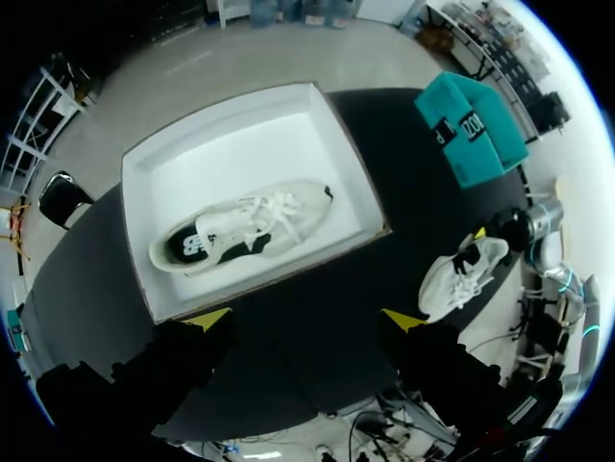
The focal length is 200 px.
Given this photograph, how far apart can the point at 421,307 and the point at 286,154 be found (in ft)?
1.312

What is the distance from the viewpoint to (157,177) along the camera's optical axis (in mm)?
323

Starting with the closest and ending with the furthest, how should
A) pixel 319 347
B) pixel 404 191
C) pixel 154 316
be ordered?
pixel 154 316 < pixel 319 347 < pixel 404 191

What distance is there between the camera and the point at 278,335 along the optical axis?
0.340 m

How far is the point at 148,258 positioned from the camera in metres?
0.258

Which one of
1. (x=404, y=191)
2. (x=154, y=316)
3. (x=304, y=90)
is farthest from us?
(x=404, y=191)

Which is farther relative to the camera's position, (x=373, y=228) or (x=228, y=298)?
(x=373, y=228)

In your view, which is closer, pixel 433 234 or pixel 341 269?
pixel 341 269

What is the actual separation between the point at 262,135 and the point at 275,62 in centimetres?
54.7

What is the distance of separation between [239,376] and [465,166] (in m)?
0.709

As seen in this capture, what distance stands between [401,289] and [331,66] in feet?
2.764

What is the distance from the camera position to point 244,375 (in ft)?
1.056

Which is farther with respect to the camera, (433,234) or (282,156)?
(433,234)

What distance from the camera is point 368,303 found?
36.8 cm

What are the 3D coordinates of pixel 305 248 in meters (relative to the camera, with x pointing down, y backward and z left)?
(0.023, -0.357, 0.005)

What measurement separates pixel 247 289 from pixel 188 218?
0.129 meters

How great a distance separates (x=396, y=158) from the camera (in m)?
0.402

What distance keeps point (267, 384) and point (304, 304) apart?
19.5 cm

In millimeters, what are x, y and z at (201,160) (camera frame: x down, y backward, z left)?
(-149, -340, 209)

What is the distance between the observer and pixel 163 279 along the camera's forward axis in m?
0.285

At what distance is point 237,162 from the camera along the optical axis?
35.1 centimetres

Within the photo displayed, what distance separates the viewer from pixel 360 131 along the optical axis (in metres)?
0.395

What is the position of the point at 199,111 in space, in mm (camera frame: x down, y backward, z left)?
(-203, -251, 177)
